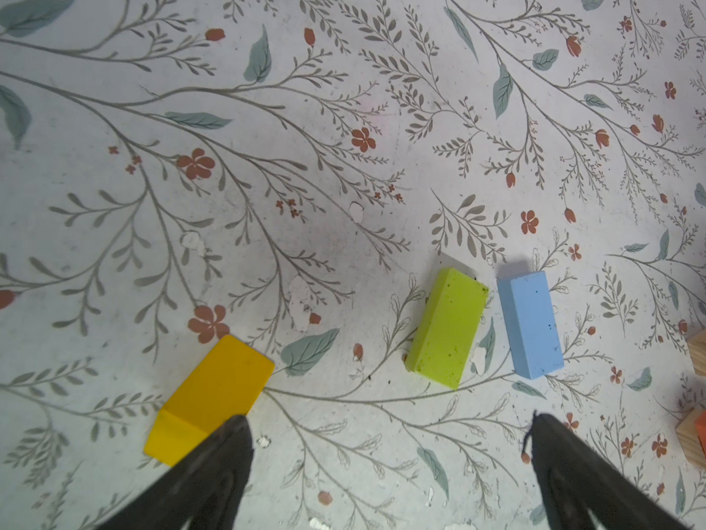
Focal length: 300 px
Suppose the yellow block near (218, 392) were placed in the light blue block near (523, 293)'s spot. Would it appear smaller in the camera image than it does now?
yes
If the true camera distance of the light blue block near (523, 293) were mistakenly recorded as the distance of the yellow block near (218, 392), would the recorded value for the yellow block near (218, 392) be too high or too low?
too high
If this photo were printed on thin paper and viewed through the back against a light, would the green block near (441, 346) appear to the left or right of the yellow block near (218, 392)?
left
Asked to hand over the right-hand one of the two as seen in the picture, which would you give, the yellow block near (218, 392) or the green block near (441, 346)?
the green block
